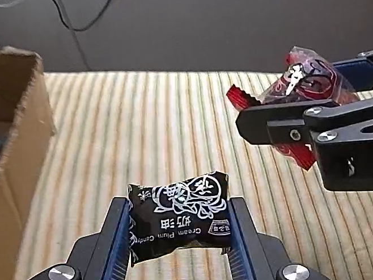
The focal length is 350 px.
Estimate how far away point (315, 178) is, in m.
0.236
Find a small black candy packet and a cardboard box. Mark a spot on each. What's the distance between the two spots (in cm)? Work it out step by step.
Small black candy packet: pixel (179, 221), depth ≈ 10.8 cm
Cardboard box: pixel (27, 104), depth ≈ 19.0 cm
Offset in the image plane ≈ 9.7 cm
Depth offset = 19.0 − 10.8 = 8.2 cm
Distance = √(offset in the image plane² + depth offset²) = √(9.7² + 8.2²) = 12.7 cm
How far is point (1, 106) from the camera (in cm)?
25.4
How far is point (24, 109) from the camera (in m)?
0.183
